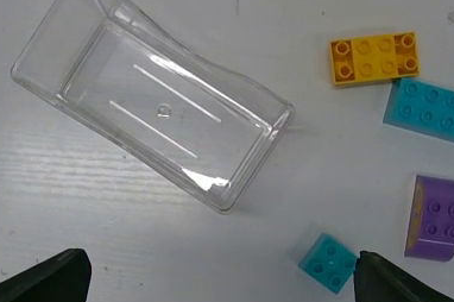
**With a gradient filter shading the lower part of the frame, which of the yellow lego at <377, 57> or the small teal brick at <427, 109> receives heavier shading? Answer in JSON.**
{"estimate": "the small teal brick"}

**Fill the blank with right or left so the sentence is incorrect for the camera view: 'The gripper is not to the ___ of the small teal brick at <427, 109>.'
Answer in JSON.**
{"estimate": "left"}

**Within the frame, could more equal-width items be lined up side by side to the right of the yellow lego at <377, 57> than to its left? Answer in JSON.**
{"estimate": "no"}

